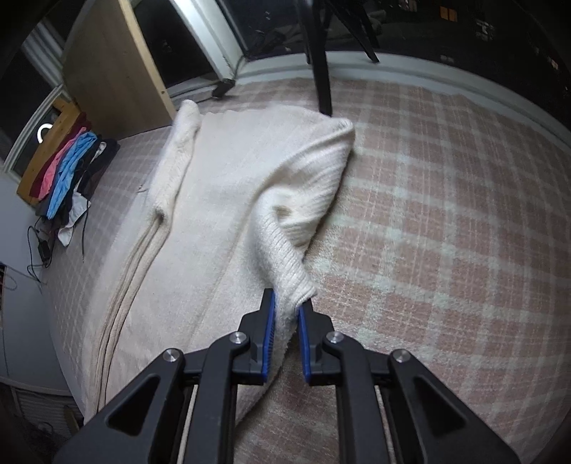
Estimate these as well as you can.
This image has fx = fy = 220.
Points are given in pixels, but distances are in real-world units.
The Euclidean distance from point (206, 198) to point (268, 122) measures 13 centimeters.
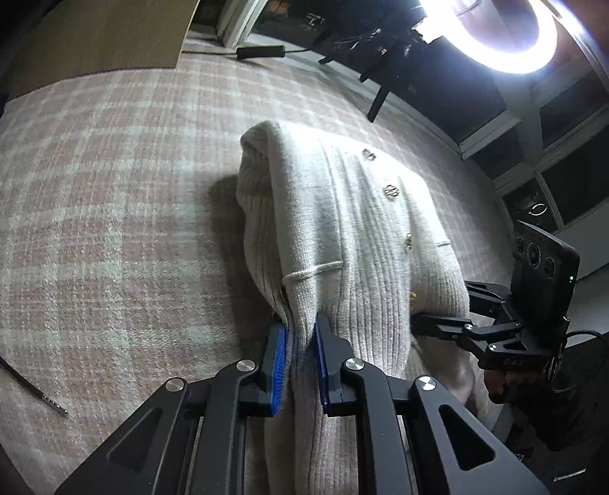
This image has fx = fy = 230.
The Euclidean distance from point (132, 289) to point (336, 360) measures 12 centimeters.
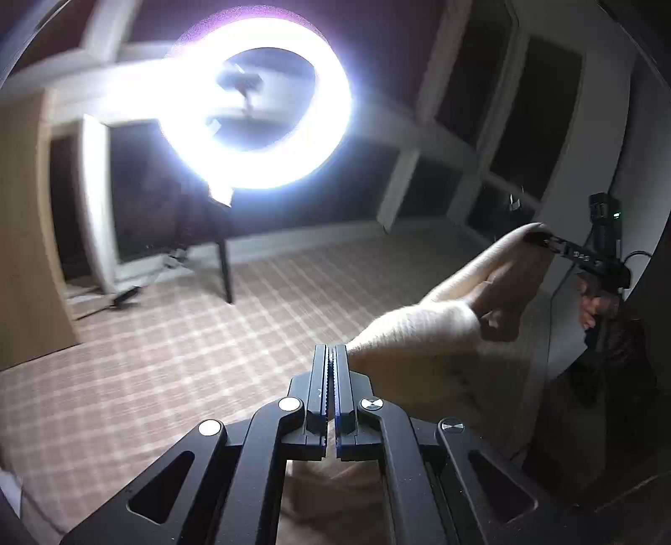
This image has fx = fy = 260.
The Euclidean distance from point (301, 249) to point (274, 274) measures 14 centimeters.
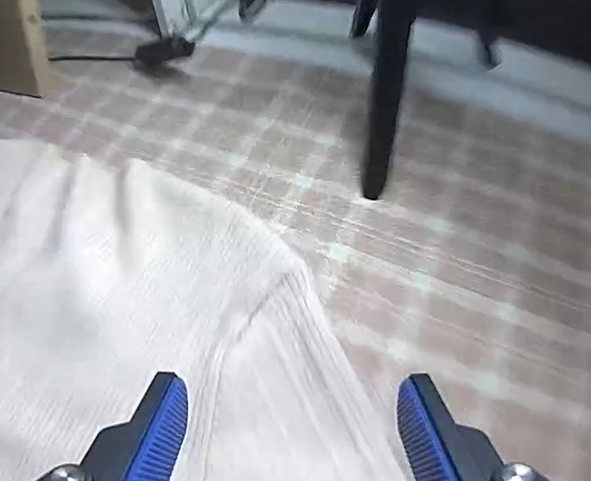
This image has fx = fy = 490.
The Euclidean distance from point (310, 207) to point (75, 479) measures 21 centimeters.
